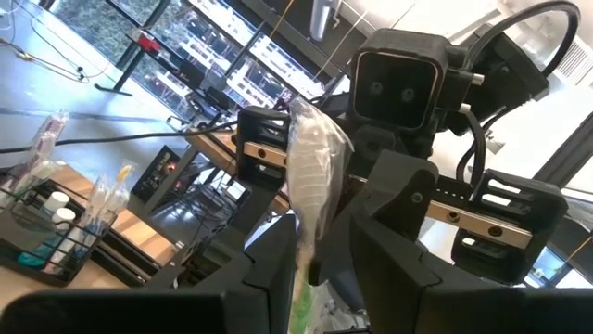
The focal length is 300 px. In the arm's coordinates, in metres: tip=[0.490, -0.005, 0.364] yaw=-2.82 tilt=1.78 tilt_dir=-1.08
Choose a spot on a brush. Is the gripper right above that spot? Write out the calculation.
Brush: at (309, 176)
Going straight down, the gripper lands at: (326, 222)
Error right in the picture ≈ -0.015 m
Error up in the picture ≈ -0.009 m (as if seen from straight overhead; perspective puts the point's pixel above the landing spot)
Picture right, in the arm's axes = (cos(yaw), sin(yaw)) = (cos(-2.82), sin(-2.82)) = (-0.949, -0.316)
Picture up, in the arm's axes = (-sin(yaw), cos(yaw)) = (0.316, -0.949)
Move = error right × picture right + error up × picture up = -0.015 × (-0.949, -0.316) + (-0.009) × (0.316, -0.949) = (0.011, 0.013) m
Target = tip + move = (0.490, -0.005) + (0.011, 0.013) = (0.501, 0.008) m
Distance to move = √(0.011² + 0.013²) = 0.017 m
Lined up (within 0.02 m)? 0.017 < 0.02, so yes
